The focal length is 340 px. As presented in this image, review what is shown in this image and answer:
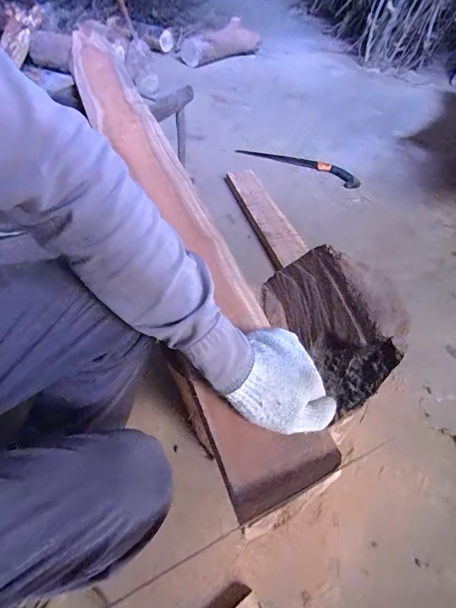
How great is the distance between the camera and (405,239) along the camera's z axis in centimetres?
120.5

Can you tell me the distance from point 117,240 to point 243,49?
2232 mm

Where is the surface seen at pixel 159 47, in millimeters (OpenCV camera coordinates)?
(-407, -1552, 1981)

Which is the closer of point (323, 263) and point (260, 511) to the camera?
point (260, 511)

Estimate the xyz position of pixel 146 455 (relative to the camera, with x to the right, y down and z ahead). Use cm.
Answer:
(-7.9, 14.6, 35.7)

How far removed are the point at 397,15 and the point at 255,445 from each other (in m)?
2.544

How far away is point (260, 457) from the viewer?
37.3 cm

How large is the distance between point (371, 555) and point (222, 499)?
0.998 feet

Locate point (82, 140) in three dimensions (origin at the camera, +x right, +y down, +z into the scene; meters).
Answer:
(-0.115, -0.133, 0.273)

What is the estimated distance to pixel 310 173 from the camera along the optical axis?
4.422 feet

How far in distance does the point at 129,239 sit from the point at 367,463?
2.394 feet

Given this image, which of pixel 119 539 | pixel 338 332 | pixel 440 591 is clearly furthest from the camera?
pixel 440 591

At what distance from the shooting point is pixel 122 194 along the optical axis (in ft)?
0.933

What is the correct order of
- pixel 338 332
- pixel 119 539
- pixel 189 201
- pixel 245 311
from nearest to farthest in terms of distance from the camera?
1. pixel 119 539
2. pixel 245 311
3. pixel 338 332
4. pixel 189 201

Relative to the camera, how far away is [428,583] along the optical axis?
26.16 inches

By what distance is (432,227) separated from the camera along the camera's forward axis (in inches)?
47.88

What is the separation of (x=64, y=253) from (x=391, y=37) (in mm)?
2617

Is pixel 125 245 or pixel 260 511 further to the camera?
pixel 260 511

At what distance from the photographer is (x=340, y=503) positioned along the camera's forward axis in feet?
2.380

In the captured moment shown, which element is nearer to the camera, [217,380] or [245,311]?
[217,380]

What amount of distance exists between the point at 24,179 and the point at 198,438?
642 mm

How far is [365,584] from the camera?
2.182 feet

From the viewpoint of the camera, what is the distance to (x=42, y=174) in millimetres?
249
